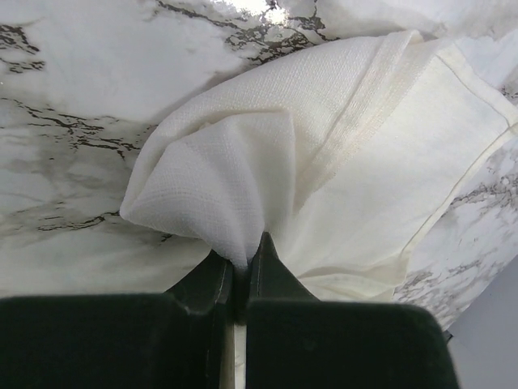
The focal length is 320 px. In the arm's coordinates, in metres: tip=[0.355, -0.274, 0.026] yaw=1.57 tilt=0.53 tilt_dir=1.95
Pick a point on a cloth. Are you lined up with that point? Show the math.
Cloth: at (338, 147)
Where the gripper would land: (236, 222)
Gap right in the picture ~ 0.052 m
Gap up in the picture ~ 0.032 m
Picture right, in the arm's axes = (cos(yaw), sin(yaw)) = (cos(1.57), sin(1.57)) = (0.001, 1.000)
Picture up, in the arm's axes = (-sin(yaw), cos(yaw)) = (-1.000, 0.001)
Move = gap right * picture right + gap up * picture up = 0.052 * (0.001, 1.000) + 0.032 * (-1.000, 0.001) = (-0.032, 0.052) m
New position = tip + move = (0.355, -0.274) + (-0.032, 0.052) = (0.323, -0.222) m
Length of the move = sqrt((-0.032)**2 + 0.052**2) = 0.061 m
Lined up (within 0.02 m)? 0.061 >= 0.02, so no
